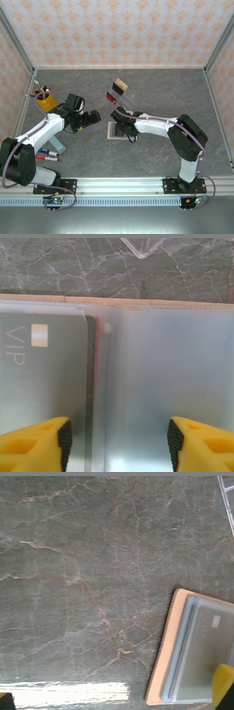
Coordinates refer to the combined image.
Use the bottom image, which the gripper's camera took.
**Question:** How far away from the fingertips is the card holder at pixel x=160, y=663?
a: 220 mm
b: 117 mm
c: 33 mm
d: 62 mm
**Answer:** b

